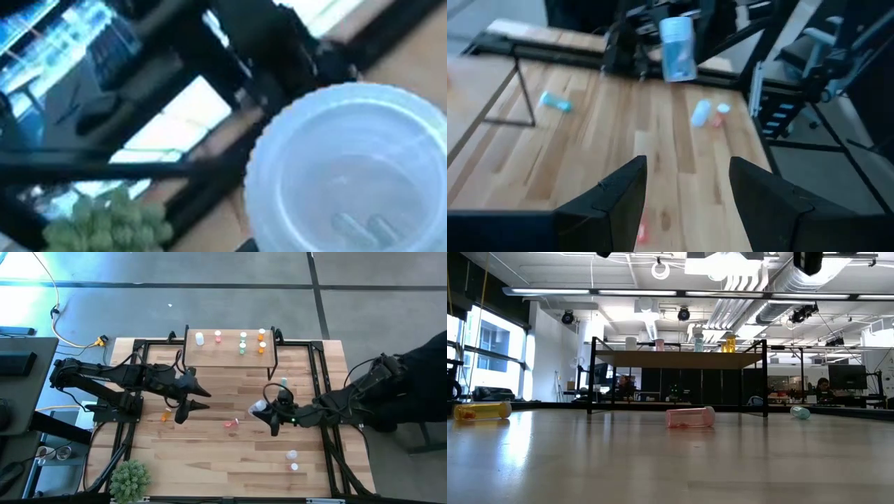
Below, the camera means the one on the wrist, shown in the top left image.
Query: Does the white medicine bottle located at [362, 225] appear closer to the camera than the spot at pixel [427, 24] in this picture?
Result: Yes.
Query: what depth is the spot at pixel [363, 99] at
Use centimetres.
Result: 7.6
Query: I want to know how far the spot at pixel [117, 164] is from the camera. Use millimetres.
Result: 644
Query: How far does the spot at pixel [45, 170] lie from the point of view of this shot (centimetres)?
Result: 62.2
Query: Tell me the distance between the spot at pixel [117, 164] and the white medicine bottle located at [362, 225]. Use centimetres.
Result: 59.1
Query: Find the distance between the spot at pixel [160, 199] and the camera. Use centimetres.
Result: 73.7
